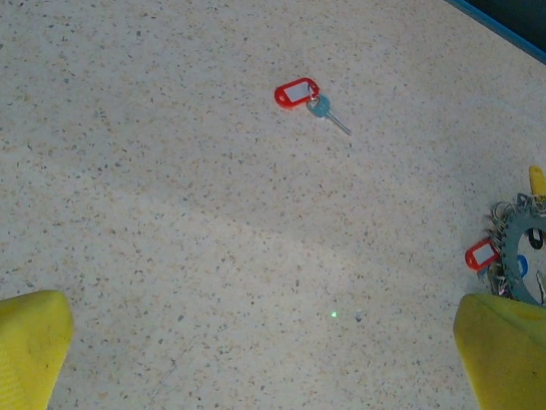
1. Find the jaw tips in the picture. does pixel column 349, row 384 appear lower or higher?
lower
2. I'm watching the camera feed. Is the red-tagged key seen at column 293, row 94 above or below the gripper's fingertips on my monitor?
above
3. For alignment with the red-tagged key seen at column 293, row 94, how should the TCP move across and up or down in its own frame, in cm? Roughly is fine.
right: 3 centimetres, down: 3 centimetres
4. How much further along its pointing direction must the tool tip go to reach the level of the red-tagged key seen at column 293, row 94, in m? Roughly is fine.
about 0.28 metres
